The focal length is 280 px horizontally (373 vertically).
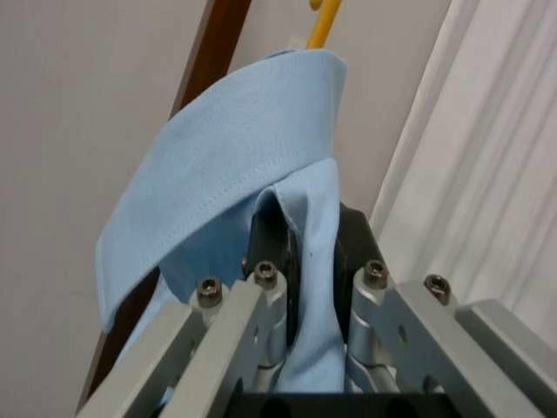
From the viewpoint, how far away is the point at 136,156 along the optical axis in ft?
1.333

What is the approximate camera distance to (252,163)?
121 mm

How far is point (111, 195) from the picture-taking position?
0.402 meters

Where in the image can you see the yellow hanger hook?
(322, 21)

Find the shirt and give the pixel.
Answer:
[235,166]

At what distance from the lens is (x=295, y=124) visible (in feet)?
0.400

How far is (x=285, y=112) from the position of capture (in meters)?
0.122

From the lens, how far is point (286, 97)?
122mm

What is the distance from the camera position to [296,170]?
0.119 meters

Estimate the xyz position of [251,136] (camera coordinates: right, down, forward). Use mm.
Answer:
(-10, -23, 121)

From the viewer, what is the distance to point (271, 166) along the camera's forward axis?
120 mm
